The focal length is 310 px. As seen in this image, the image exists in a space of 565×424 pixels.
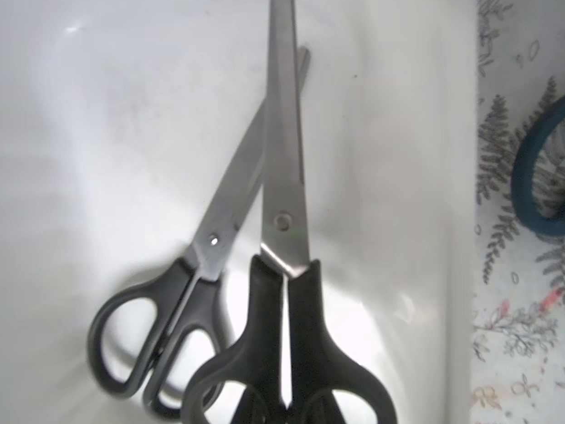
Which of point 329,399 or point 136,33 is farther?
point 136,33

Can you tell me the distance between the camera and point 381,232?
0.441 feet

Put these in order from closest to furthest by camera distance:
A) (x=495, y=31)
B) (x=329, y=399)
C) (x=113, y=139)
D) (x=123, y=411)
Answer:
(x=329, y=399) → (x=495, y=31) → (x=113, y=139) → (x=123, y=411)

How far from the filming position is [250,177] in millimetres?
138

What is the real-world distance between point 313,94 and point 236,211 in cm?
5.8

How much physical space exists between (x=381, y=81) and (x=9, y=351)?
18.1cm

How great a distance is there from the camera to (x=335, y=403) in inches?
3.01

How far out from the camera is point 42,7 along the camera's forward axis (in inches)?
5.46

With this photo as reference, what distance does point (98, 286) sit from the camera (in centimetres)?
15.7

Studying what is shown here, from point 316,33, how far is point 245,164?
0.057m

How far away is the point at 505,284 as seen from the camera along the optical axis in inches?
5.16

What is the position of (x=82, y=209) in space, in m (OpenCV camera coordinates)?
(-0.097, -0.001, 0.151)

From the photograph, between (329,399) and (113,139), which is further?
(113,139)

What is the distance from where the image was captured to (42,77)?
0.470ft

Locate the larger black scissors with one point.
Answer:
[282, 180]

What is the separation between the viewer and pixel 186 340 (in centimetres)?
15.5

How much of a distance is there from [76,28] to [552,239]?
8.68 inches

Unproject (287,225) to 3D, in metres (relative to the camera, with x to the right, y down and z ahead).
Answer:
(0.001, 0.004, 0.089)
